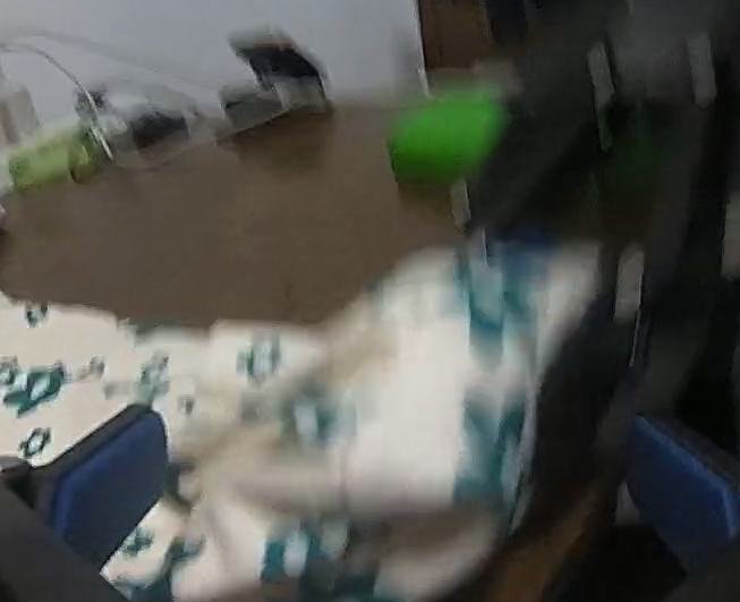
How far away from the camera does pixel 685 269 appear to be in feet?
0.533

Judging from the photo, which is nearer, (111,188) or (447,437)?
(447,437)

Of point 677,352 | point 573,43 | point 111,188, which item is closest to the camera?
point 677,352

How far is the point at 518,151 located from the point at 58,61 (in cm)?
81.5

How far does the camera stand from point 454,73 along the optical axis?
3.464ft

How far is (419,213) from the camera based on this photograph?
45.0 cm

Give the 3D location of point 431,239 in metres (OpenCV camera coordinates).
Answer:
(0.030, -0.030, 0.416)

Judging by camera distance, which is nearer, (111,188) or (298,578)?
(298,578)

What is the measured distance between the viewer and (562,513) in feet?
0.736

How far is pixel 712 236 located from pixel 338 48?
1.118m

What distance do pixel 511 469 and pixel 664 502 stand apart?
67 mm

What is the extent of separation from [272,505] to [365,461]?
0.091 feet

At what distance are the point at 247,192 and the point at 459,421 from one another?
0.410m

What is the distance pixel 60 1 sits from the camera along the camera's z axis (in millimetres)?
893

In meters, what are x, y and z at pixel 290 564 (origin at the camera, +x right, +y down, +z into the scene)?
(-0.018, 0.060, 0.185)

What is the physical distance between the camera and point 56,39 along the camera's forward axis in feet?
2.942

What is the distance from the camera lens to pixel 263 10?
111.1 cm

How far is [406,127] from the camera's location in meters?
0.467

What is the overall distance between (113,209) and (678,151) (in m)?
0.515

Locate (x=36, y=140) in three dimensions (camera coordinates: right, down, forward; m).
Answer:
(-0.329, -0.152, 0.774)

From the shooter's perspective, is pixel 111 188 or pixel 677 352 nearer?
pixel 677 352

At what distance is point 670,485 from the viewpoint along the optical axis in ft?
0.366

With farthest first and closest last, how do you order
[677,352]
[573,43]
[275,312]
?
[275,312] → [573,43] → [677,352]
